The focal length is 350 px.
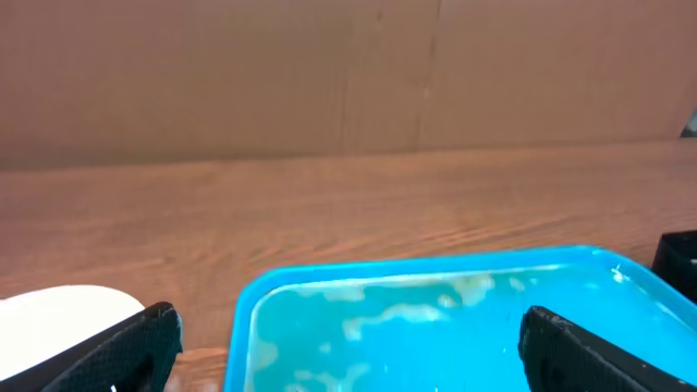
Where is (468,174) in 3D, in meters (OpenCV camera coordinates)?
(0.198, -0.037, 0.589)

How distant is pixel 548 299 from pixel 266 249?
293 mm

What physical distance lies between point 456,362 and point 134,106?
0.544 metres

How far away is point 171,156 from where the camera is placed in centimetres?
57.4

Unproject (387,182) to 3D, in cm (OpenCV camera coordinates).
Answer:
(5.8, -2.3, 55.2)

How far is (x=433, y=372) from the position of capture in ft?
0.882

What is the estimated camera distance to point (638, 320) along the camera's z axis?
321 millimetres

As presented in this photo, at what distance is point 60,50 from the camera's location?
46.9cm

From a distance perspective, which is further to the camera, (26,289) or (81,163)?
(81,163)

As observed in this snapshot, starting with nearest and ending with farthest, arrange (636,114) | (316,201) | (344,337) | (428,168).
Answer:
(344,337)
(316,201)
(428,168)
(636,114)

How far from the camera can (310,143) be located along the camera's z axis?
613 mm

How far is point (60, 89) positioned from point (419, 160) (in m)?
0.556

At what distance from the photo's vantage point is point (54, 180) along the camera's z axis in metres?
0.511

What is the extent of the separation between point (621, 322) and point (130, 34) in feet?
2.165

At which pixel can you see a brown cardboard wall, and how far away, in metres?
(349, 76), 0.569 metres

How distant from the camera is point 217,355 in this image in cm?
27.6

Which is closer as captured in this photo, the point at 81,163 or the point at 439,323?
the point at 439,323

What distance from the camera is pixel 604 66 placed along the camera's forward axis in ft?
2.198
